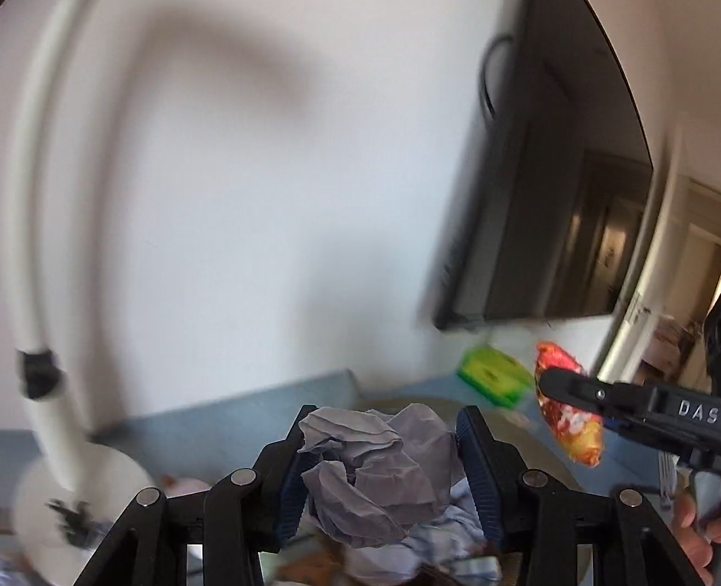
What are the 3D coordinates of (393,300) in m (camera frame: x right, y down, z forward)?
(0.044, 0.010, 0.451)

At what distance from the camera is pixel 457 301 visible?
36.4 centimetres

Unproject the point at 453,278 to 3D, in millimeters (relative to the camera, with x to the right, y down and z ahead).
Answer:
(100, -16, 355)

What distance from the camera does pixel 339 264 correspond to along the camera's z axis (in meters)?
0.383

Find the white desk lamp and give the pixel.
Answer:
(25, 268)

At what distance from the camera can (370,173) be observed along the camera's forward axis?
359 mm

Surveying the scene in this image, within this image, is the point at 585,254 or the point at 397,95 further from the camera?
the point at 585,254

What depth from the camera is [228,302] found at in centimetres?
32.3

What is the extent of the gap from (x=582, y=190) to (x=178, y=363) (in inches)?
23.41

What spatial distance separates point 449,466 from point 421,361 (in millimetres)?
453

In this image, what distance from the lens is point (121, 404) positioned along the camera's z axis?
0.905 ft

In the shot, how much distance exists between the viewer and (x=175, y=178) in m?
0.249

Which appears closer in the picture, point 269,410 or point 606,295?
point 269,410

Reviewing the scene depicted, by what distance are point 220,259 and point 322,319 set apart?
14.6 centimetres

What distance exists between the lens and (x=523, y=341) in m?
0.588

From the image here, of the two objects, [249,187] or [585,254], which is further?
[585,254]

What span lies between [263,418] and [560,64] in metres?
0.578

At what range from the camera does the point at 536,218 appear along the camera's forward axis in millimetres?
392

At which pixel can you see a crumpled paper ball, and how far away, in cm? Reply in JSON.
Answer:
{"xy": [377, 475], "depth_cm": 8.8}
